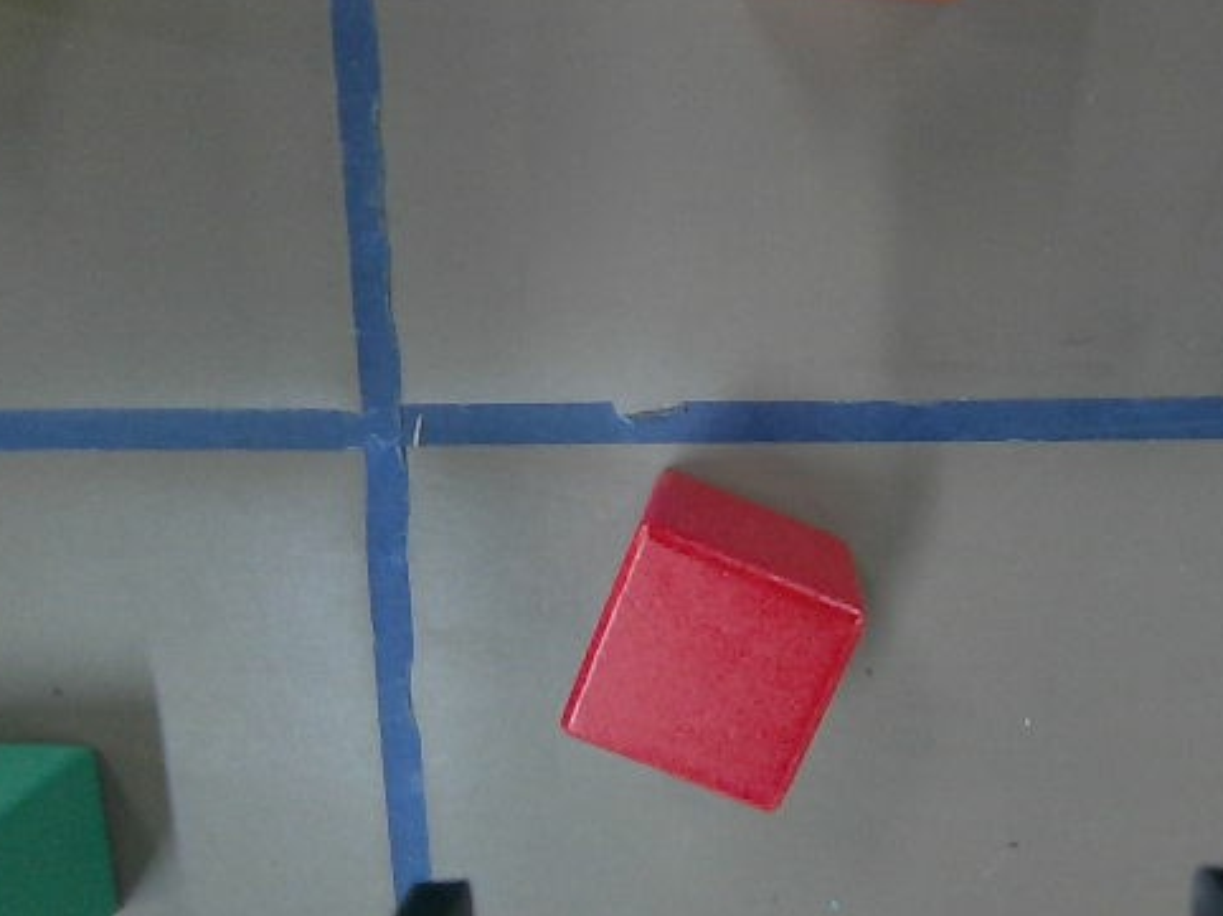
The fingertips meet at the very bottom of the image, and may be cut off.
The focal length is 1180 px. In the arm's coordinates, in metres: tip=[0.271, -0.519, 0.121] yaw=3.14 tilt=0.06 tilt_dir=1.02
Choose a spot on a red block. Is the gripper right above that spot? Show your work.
Red block: pixel (729, 625)
Spot straight below the gripper: (810, 697)
Offset right in the picture ≈ -0.016 m
Offset up in the picture ≈ 0.015 m
Picture right, in the arm's axes = (cos(yaw), sin(yaw)) = (cos(3.14), sin(3.14)) = (-1.000, 0.002)
Picture up, in the arm's axes = (-sin(yaw), cos(yaw)) = (-0.002, -1.000)
Move = offset right × picture right + offset up × picture up = -0.016 × (-1.000, 0.002) + 0.015 × (-0.002, -1.000) = (0.016, -0.015) m
Goal = tip + move = (0.271, -0.519) + (0.016, -0.015) = (0.287, -0.534) m
Length of the move = √(0.016² + (-0.015)²) = 0.022 m
Lined up (within 0.02 m)? 0.022 ≥ 0.02, so no
